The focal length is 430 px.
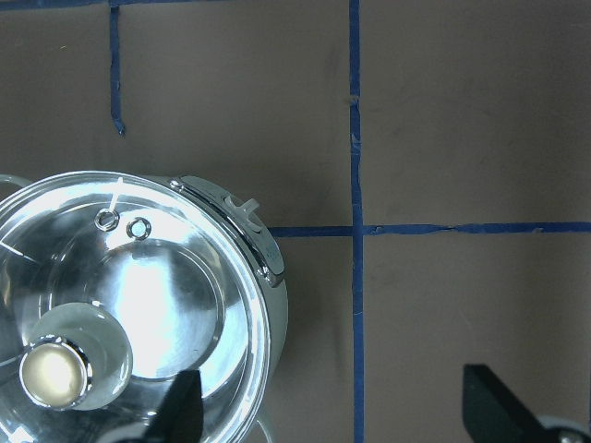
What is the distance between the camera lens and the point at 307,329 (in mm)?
430

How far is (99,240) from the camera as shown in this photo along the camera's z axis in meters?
0.369

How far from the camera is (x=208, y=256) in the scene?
1.224 feet

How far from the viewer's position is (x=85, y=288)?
387 millimetres

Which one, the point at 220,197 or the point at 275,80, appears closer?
the point at 220,197

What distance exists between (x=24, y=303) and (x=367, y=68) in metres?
0.367

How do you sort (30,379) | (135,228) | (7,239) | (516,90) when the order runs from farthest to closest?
(516,90) → (135,228) → (7,239) → (30,379)

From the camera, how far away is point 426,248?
423 millimetres

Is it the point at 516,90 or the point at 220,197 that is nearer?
the point at 220,197

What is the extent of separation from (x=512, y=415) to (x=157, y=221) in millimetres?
302

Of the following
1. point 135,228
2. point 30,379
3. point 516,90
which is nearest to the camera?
point 30,379

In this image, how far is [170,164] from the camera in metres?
0.431

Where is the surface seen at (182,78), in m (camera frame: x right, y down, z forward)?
(-0.119, -0.140, 0.427)

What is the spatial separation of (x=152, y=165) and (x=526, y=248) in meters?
0.381

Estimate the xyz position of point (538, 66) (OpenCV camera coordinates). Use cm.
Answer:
(23.1, -14.8, 41.3)

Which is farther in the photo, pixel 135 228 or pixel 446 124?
pixel 446 124

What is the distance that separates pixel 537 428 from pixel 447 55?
0.383m

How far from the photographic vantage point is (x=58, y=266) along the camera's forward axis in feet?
1.190

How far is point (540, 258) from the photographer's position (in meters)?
0.419

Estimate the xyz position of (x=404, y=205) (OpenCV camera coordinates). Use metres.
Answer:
(0.102, -0.013, 0.423)

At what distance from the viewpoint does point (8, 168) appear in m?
0.438

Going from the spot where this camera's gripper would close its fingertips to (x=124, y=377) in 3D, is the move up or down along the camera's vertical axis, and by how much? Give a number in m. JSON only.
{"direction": "down", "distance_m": 0.043}

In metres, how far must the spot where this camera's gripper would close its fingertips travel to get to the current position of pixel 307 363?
0.285

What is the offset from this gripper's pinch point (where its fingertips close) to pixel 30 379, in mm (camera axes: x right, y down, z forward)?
(-169, 34, 88)

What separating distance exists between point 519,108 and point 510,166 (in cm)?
5.7

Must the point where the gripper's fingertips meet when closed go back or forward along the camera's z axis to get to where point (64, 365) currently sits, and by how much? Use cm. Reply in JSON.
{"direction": "forward", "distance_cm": 8.6}

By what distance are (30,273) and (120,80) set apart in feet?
0.678
